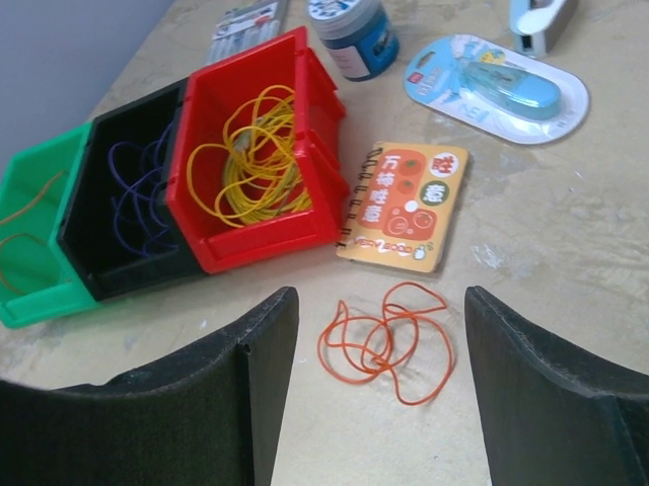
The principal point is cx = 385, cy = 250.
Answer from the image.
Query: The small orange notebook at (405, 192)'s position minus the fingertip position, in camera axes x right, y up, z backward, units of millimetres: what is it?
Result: (16, 59, -186)
